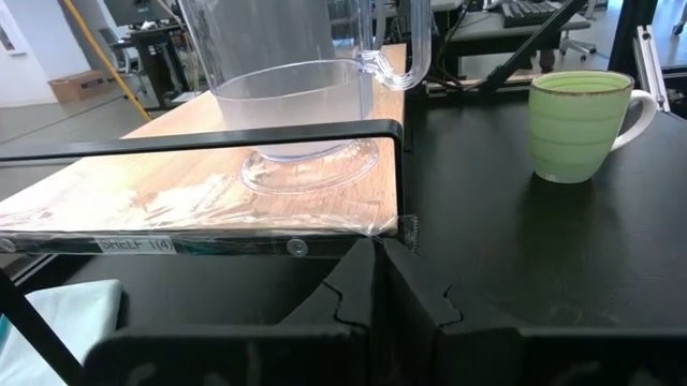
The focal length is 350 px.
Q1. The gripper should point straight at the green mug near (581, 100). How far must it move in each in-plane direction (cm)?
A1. 20.7 cm right; 3.0 cm up

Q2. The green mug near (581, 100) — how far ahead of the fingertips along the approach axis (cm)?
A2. 23.5 cm

